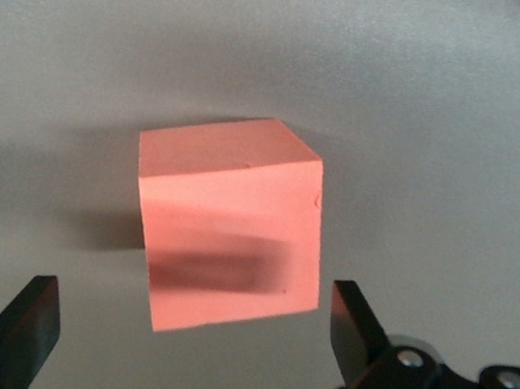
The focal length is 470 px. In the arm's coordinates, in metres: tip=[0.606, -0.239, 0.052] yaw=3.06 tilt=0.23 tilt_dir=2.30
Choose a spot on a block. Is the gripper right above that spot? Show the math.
Block: at (230, 191)
Spot straight below the gripper: (195, 302)
Gap right in the picture ≈ 0.014 m
Gap up in the picture ≈ 0.041 m
Picture right, in the arm's axes = (cos(yaw), sin(yaw)) = (cos(3.06), sin(3.06)) = (-0.997, 0.082)
Picture up, in the arm's axes = (-sin(yaw), cos(yaw)) = (-0.082, -0.997)
Move = gap right × picture right + gap up × picture up = 0.014 × (-0.997, 0.082) + 0.041 × (-0.082, -0.997) = (-0.017, -0.040) m
Target = tip + move = (0.606, -0.239) + (-0.017, -0.040) = (0.589, -0.279) m
Distance to move = √((-0.017)² + (-0.040)²) = 0.043 m
Lined up (within 0.02 m)? 0.043 ≥ 0.02, so no
